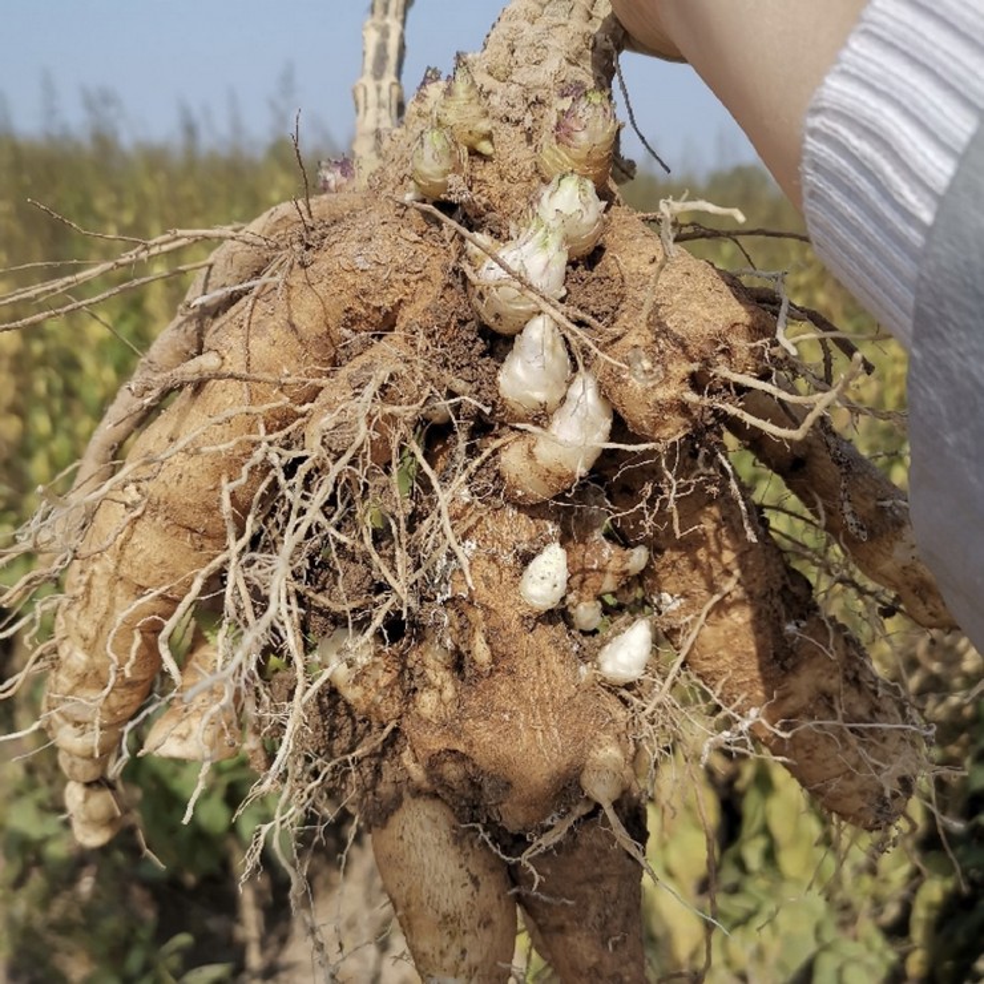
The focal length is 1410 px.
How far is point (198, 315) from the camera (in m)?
0.527
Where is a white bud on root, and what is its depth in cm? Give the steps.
Pixel: (559, 446)
Edge pixels: (512, 497), (603, 396)
Span in pixels = √((603 - 512)² + (497 - 396)²) = 136 px
Physical span ≈ 4.3 cm
Distance from the camera = focal length × physical span / span in pixels = 1410 × 4.3 / 136 = 44.6 cm
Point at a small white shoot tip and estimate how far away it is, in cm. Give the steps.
Pixel: (545, 579)
Edge pixels: (535, 609), (557, 544)
Span in pixels = √((557 - 535)² + (609 - 544)²) = 69 px
Physical span ≈ 2.3 cm
Distance from the camera = focal length × physical span / span in pixels = 1410 × 2.3 / 69 = 47.0 cm
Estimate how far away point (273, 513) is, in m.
0.492
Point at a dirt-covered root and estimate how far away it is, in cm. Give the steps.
Pixel: (217, 471)
Edge pixels: (45, 722), (388, 208)
Span in pixels = √((388 - 45)² + (722 - 208)²) = 618 px
Physical span ≈ 21.1 cm
Distance from the camera = focal length × physical span / span in pixels = 1410 × 21.1 / 618 = 48.1 cm
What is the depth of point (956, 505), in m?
0.308
